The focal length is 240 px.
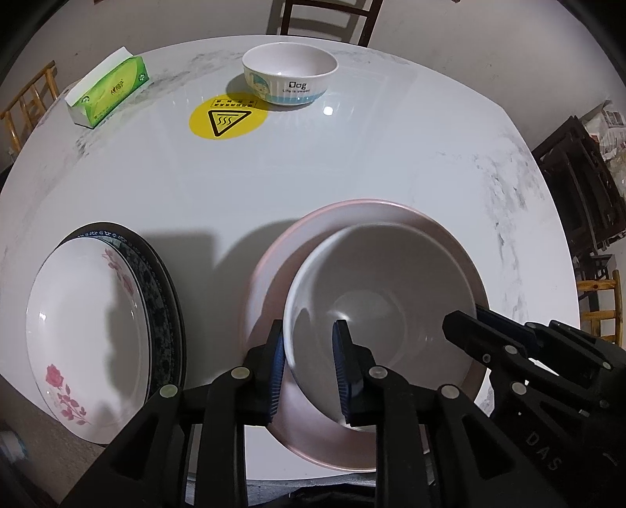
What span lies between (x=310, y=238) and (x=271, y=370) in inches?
2.63

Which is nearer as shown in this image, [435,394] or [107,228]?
[435,394]

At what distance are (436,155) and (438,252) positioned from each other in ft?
0.733

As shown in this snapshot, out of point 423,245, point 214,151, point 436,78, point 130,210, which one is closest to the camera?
point 423,245

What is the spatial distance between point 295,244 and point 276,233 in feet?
0.301

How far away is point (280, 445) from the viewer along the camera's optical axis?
15.4 centimetres

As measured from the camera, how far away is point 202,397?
0.068 metres

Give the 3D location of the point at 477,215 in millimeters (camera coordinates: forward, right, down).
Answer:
(255, 216, -66)

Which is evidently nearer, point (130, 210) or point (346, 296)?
point (346, 296)

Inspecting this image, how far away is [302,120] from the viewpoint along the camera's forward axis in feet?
0.823

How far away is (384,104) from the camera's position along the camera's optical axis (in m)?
0.291

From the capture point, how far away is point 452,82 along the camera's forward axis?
1.297 ft

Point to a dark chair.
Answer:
(371, 21)

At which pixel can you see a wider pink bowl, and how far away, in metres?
(352,218), 0.125 metres

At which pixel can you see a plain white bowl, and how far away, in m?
(375, 305), 0.157 m

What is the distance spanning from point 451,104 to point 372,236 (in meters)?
0.451

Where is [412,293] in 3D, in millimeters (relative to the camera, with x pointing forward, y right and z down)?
(149, 67, 18)

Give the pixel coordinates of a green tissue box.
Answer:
(107, 91)

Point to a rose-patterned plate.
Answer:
(81, 328)

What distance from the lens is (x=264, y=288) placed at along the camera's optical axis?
10.9 cm

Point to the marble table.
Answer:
(352, 164)

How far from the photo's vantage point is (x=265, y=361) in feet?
0.274

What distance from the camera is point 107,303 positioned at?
0.154 meters
